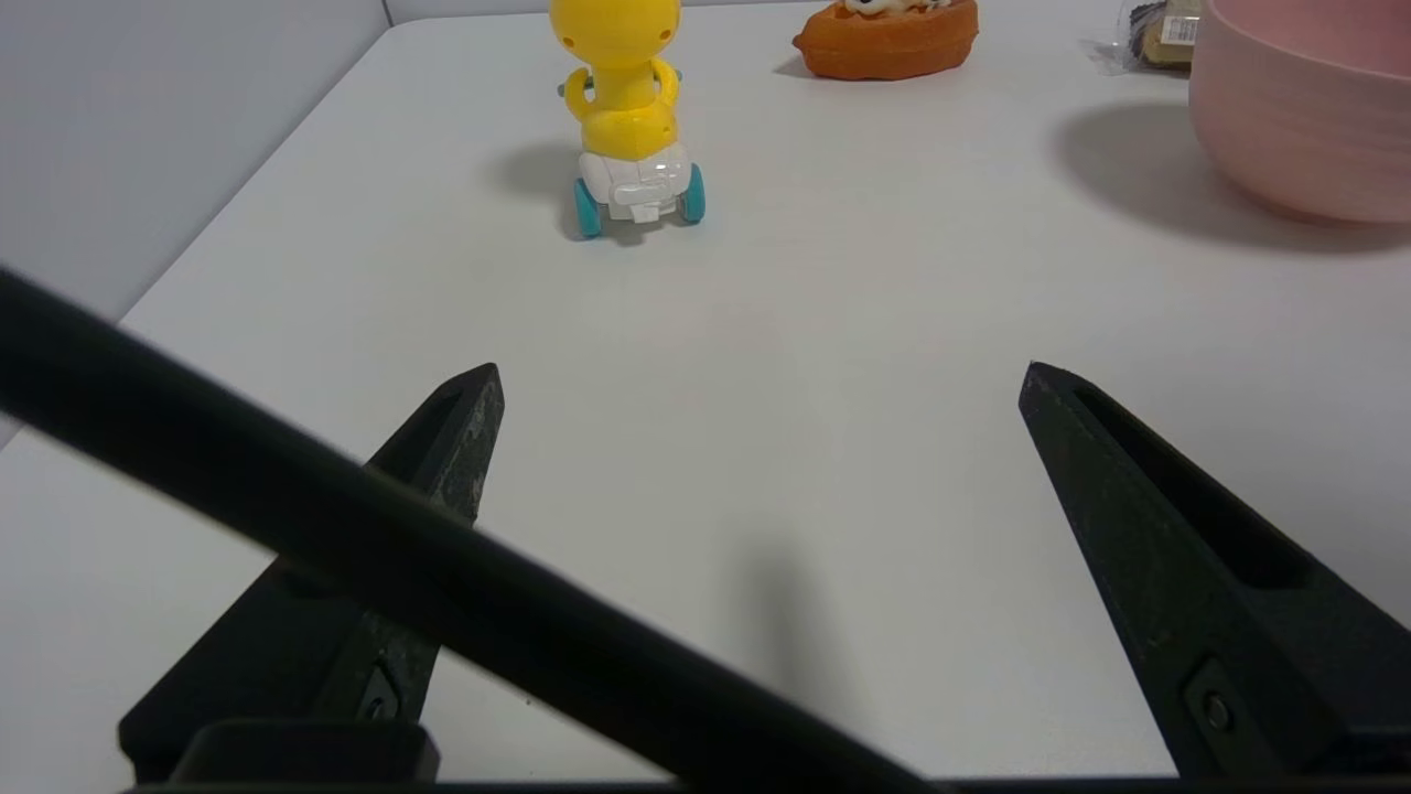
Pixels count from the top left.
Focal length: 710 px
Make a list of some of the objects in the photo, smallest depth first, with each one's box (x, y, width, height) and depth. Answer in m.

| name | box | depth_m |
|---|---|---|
| pink bowl | [1189, 0, 222, 224] | 0.265 |
| yellow toy figure | [550, 0, 154, 238] | 0.296 |
| orange toy boat | [793, 0, 186, 79] | 0.422 |

